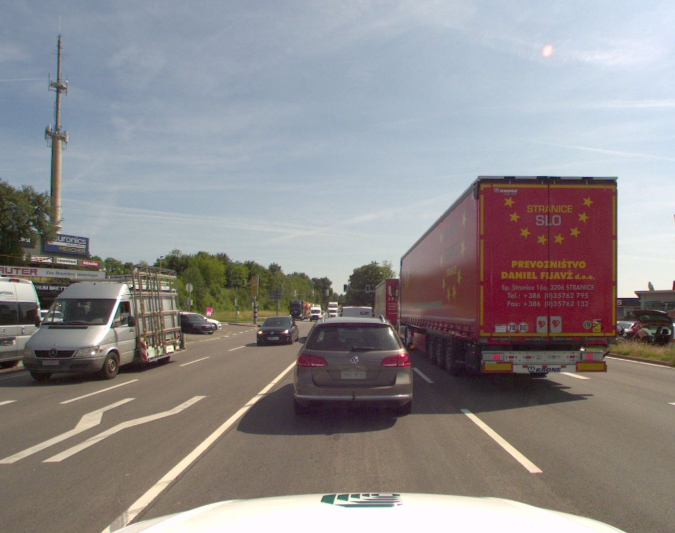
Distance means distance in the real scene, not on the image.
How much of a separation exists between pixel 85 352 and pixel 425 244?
31.9 ft

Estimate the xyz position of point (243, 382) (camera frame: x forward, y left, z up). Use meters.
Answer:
(10.56, 2.05, -2.55)

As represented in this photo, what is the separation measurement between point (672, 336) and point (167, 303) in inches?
682

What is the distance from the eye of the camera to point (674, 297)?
32.5 metres

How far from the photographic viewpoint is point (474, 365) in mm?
8860

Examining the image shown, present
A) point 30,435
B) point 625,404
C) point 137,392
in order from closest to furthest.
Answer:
point 30,435 → point 625,404 → point 137,392

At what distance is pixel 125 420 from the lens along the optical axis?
711cm

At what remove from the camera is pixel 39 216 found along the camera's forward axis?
205 ft

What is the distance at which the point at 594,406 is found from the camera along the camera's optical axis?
7.46 meters

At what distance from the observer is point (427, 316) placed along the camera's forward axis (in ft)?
47.6

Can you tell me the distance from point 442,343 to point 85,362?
885 centimetres

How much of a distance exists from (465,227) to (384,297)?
79.5 feet

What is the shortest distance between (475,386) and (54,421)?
23.4 feet

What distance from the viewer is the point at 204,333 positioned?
3674 cm

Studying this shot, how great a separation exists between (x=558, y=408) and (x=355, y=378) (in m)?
3.39

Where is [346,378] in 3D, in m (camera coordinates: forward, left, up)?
(6.43, -0.13, -1.50)

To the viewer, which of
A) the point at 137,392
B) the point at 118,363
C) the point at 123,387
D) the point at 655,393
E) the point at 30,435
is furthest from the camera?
the point at 118,363

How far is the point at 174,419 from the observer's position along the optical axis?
704cm

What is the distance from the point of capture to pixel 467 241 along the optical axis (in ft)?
31.5

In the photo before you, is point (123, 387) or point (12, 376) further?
point (12, 376)

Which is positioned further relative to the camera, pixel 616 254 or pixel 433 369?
pixel 433 369

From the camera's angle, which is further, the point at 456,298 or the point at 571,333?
the point at 456,298

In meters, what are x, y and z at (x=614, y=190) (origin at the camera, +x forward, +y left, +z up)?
(8.87, -5.09, 1.35)
